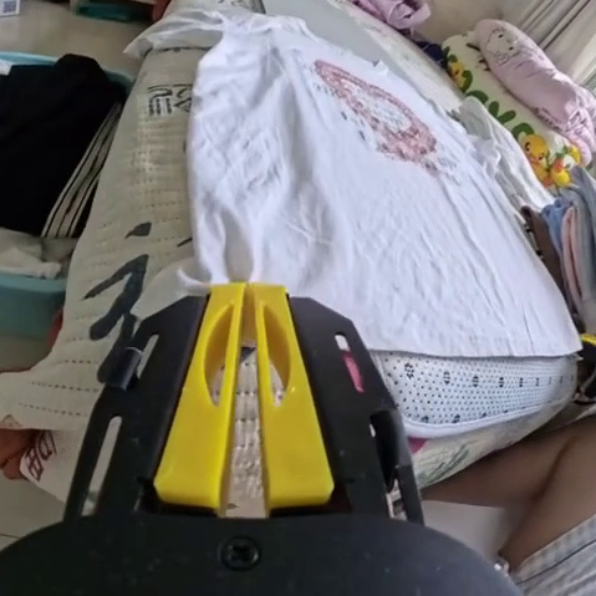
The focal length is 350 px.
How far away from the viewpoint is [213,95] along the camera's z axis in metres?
0.279

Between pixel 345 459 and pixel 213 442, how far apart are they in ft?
0.091

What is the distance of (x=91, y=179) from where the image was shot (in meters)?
0.413

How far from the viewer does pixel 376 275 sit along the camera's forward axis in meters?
0.236

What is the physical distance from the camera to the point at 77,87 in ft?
1.381

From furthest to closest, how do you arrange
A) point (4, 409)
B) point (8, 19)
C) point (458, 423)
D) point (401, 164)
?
point (8, 19)
point (401, 164)
point (458, 423)
point (4, 409)

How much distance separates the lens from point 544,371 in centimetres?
33.9

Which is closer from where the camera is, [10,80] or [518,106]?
[10,80]

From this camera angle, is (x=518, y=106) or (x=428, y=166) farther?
(x=518, y=106)

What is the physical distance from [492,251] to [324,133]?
9.66 inches

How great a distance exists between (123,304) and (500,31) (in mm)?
1914

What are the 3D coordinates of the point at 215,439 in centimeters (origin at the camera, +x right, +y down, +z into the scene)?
(-1.7, 3.1, 7.0)

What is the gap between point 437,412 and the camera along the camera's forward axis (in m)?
0.220

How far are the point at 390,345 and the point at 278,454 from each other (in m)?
0.150

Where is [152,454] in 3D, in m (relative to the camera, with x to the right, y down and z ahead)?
(-0.029, 0.033, 0.064)

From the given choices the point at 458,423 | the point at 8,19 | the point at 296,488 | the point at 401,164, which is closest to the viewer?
the point at 296,488

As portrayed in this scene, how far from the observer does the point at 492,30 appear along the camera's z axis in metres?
1.220

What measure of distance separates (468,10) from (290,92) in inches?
92.05

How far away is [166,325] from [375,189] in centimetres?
25.9

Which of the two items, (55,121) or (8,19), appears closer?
(55,121)

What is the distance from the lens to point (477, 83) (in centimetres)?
128.5

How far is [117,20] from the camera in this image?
107.6cm

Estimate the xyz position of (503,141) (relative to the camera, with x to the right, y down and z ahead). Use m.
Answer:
(0.520, -0.373, 0.736)
